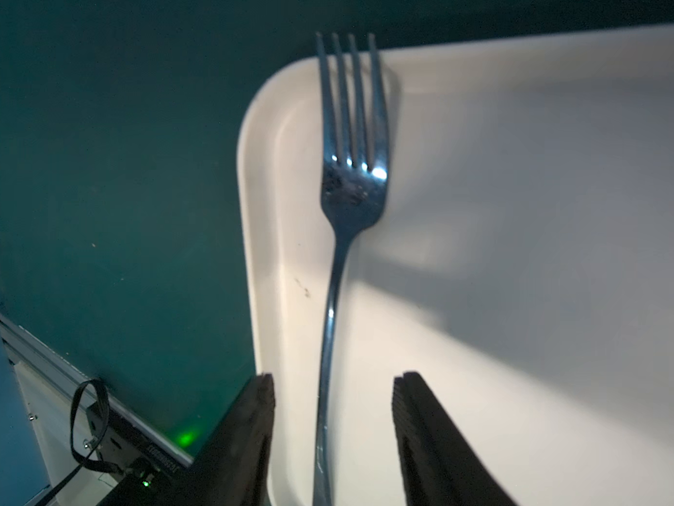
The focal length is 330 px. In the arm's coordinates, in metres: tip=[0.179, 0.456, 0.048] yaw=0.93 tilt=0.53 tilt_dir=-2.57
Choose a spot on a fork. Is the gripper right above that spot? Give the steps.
Fork: at (354, 178)
Going straight down, the gripper lands at: (382, 343)
Offset right in the picture ≈ -0.012 m
Offset up in the picture ≈ 0.057 m
Picture right, in the arm's axes = (cos(yaw), sin(yaw)) = (cos(0.93), sin(0.93)) = (0.598, 0.802)
Picture up, in the arm's axes = (-sin(yaw), cos(yaw)) = (-0.802, 0.598)
Move = offset right × picture right + offset up × picture up = -0.012 × (0.598, 0.802) + 0.057 × (-0.802, 0.598) = (-0.053, 0.024) m
Target = tip + move = (0.179, 0.456) + (-0.053, 0.024) = (0.126, 0.480) m
Length of the move = √((-0.053)² + 0.024²) = 0.058 m
Lined up (within 0.02 m)? 0.058 ≥ 0.02, so no
